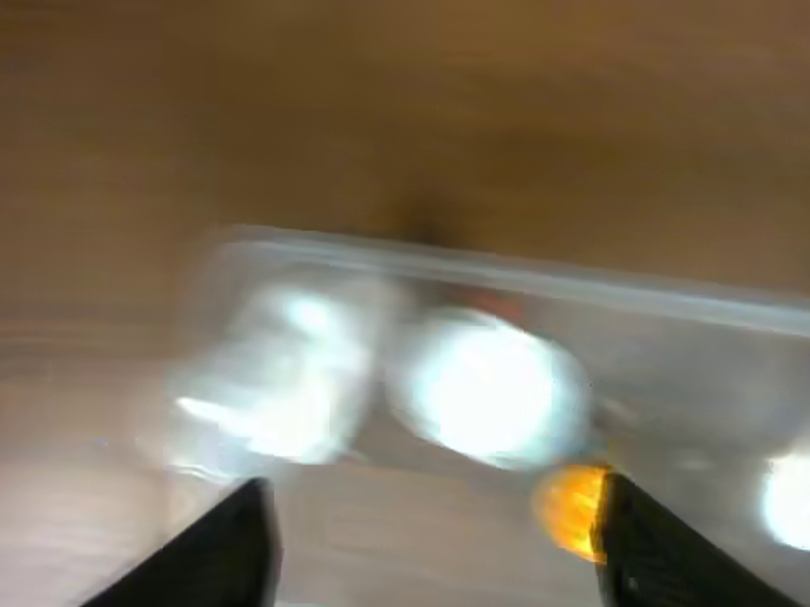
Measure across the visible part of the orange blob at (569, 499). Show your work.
Physical size ≈ 4.5 cm
Edge pixels: (567, 550), (572, 465)
Size in the image = √((572 − 567)² + (550 − 465)²) = 85 px
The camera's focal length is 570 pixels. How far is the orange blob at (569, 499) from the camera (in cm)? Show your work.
Depth = focal length × physical size / size in the image = 570 × 4.5 / 85 = 30.2 cm
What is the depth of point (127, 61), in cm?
27.2
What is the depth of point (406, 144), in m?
0.266
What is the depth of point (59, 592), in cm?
32.3
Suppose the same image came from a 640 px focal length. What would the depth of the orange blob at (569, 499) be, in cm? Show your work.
Depth = focal length × physical size / size in the image = 640 × 4.5 / 85 = 33.9 cm
